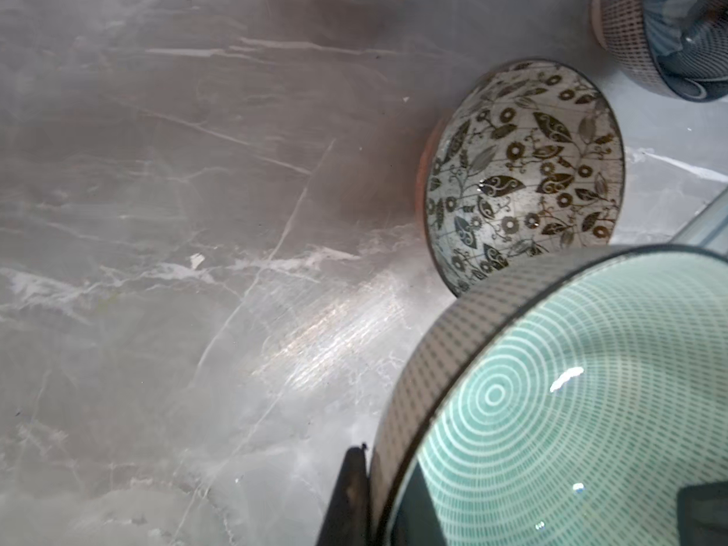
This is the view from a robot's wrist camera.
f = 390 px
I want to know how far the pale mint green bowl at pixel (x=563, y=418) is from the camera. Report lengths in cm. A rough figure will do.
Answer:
13
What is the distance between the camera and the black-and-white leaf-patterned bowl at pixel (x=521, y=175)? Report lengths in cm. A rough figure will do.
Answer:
23
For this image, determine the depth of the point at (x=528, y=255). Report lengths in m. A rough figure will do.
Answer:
0.23
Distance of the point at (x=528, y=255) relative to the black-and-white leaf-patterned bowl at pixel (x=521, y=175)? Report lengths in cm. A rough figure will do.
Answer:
5
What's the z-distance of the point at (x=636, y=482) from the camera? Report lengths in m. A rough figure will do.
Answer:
0.12
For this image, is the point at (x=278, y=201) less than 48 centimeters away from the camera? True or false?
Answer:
True
